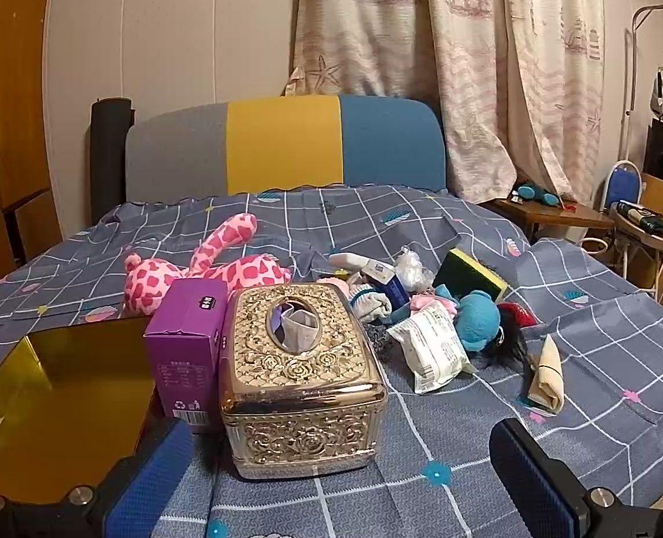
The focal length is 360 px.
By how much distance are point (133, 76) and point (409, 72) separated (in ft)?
3.518

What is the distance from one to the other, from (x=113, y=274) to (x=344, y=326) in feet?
1.884

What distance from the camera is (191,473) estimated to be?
25.8 cm

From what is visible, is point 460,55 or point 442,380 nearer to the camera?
point 442,380

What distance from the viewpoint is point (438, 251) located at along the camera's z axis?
27.81 inches

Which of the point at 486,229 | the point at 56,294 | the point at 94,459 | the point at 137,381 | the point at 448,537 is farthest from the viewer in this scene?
the point at 486,229

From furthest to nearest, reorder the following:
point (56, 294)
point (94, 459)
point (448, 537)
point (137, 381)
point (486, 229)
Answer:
point (486, 229) → point (56, 294) → point (137, 381) → point (94, 459) → point (448, 537)

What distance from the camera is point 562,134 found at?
49.89 inches

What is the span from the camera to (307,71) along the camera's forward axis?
1.213 meters

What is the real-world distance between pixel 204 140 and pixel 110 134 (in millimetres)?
406

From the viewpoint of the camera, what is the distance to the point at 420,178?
118.5 cm

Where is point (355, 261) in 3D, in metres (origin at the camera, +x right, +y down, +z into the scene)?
(0.037, -0.011, 0.538)

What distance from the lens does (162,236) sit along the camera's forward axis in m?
0.815

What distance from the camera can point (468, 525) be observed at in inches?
8.24

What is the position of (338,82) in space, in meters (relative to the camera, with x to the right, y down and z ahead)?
(0.022, -0.714, 1.224)

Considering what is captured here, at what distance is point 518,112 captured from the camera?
44.99 inches

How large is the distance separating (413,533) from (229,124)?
117.1cm

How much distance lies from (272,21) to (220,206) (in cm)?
83.7

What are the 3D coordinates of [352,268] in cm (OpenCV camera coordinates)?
(3.2, -0.1, 54.8)

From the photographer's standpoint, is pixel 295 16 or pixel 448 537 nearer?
pixel 448 537

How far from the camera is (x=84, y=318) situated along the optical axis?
1.638ft

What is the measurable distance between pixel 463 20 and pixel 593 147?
890 millimetres

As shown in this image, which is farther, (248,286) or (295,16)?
(295,16)
